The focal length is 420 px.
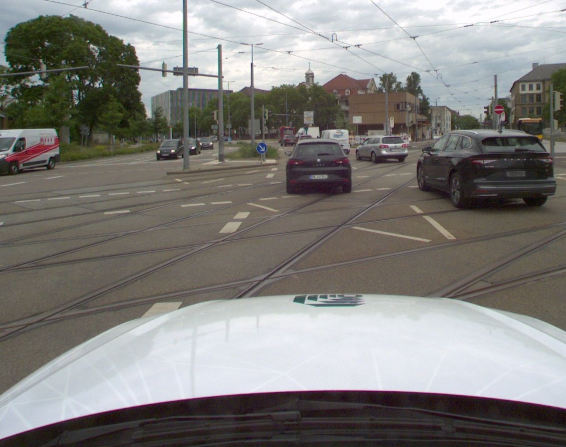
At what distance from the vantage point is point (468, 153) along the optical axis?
310 inches

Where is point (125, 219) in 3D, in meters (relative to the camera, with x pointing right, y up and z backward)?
(-2.93, 0.14, -8.48)

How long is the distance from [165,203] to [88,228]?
8.67 ft

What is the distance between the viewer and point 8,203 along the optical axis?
11.2 metres

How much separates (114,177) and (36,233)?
1154cm

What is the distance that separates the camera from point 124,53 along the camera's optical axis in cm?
6158

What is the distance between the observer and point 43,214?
9.46 meters

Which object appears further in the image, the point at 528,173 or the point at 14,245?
the point at 528,173

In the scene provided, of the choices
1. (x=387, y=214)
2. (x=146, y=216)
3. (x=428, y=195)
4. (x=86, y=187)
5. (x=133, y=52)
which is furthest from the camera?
(x=133, y=52)

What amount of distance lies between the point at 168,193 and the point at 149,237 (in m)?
5.36

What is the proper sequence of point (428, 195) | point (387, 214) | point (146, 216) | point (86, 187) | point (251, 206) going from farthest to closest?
point (86, 187), point (428, 195), point (251, 206), point (146, 216), point (387, 214)

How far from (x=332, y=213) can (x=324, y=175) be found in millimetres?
2390

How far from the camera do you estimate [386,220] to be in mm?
7400

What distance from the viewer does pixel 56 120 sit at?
3260cm

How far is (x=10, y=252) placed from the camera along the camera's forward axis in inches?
250

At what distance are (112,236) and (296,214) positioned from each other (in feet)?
10.5

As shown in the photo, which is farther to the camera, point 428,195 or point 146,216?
point 428,195

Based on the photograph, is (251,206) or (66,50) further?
(66,50)

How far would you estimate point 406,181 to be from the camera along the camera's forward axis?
1298cm

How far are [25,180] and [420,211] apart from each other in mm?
17884

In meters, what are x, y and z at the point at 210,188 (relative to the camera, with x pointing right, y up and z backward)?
(-2.06, 1.04, -12.59)

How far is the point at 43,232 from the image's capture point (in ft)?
24.4

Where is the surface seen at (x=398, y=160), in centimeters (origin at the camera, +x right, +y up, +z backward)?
(662, 351, -2326)
